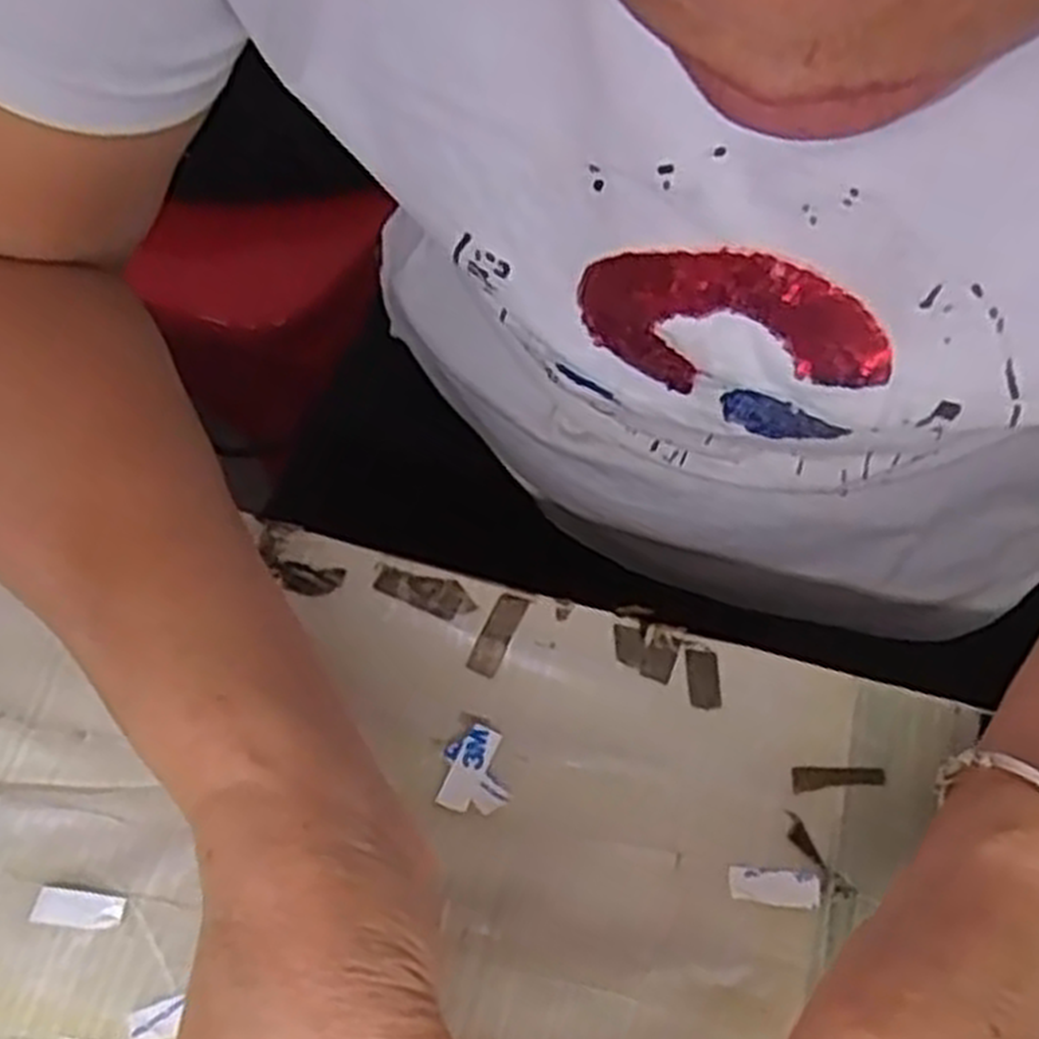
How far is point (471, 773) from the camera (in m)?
0.318
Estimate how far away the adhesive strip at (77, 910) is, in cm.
30.2
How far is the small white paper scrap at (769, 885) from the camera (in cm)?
31.2
